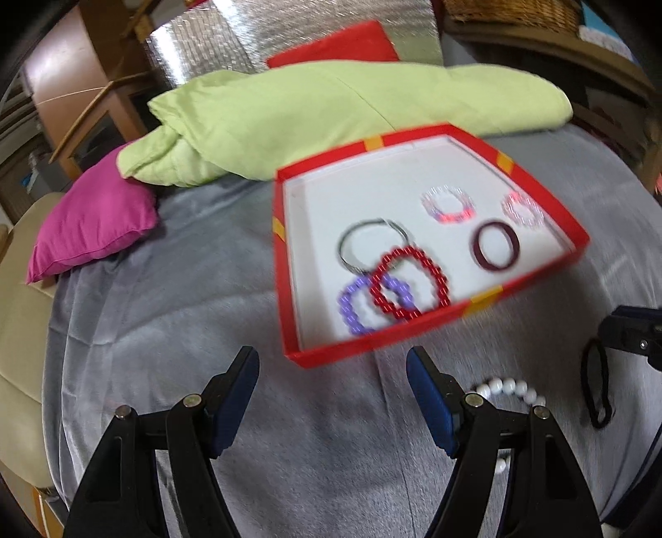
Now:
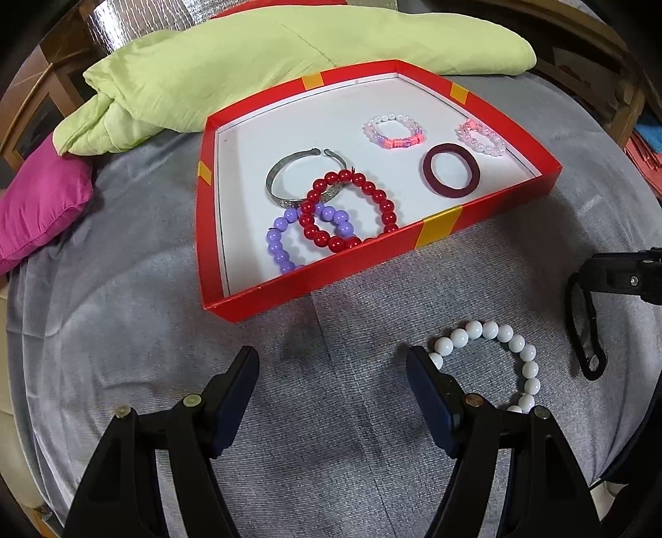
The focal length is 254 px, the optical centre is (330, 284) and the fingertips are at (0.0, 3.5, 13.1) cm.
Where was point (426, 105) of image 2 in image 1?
[476, 174]
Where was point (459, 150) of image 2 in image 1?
[503, 226]
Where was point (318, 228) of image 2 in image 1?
[385, 297]
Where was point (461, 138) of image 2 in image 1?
[506, 212]
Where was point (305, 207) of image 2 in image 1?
[374, 278]
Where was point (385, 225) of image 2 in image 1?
[439, 298]
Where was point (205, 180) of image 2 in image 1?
[280, 237]
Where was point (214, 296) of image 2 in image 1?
[293, 347]
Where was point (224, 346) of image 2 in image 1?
[295, 388]
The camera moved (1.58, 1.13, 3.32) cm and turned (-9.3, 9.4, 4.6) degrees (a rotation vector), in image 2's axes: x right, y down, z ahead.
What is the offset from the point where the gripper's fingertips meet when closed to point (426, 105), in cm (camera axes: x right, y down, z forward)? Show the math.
Match in image 1: (476, 174)
Lens distortion: too large to triangulate
Estimated depth ≈ 20.7 cm
Right of the camera ≈ 10.2 cm
Down from the camera ≈ -19.0 cm
From the fingertips = (right, down, depth) - fingertips = (10.2, -19.0, 20.7) - (0.0, 3.5, 13.1) = (10.2, -22.5, 7.6) cm
Would the fingertips close on that exact spot? no
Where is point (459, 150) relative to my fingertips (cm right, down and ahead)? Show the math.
Match in image 1: (503, 226)
Lens distortion: too large to triangulate
Estimated depth ≈ 16.0 cm
Right of the camera ≈ 10.0 cm
Down from the camera ≈ -10.4 cm
From the fingertips = (right, down, depth) - fingertips = (10.0, -10.4, 16.0) - (0.0, 3.5, 13.1) = (10.0, -13.9, 2.9) cm
Would the fingertips close on that exact spot? no
